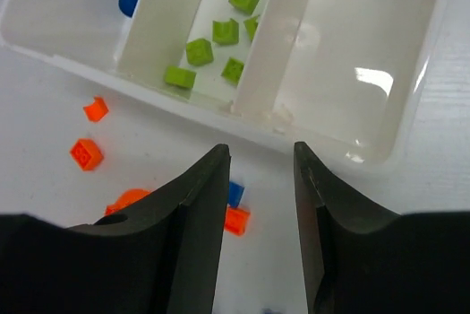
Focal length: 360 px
To push the green brick seen at 199,50 toward the small orange lego seen at 86,152, should I put my hand on the right or left side of the green brick seen at 199,50, as seen from the camera?
right

To crop away whatever lies beyond the blue brick seen at 237,194, on the side opposite the small orange lego seen at 86,152, which edge of the image would you trim, left or right?
right

Which side of the photo, bottom or top, should a crop start from so that the blue brick seen at 237,194 disappears before the green brick seen at 199,50?
bottom

Which of left or right would make the claim 'the green brick seen at 199,50 isn't on the gripper's ___' a lie, judging by the camera view?
left

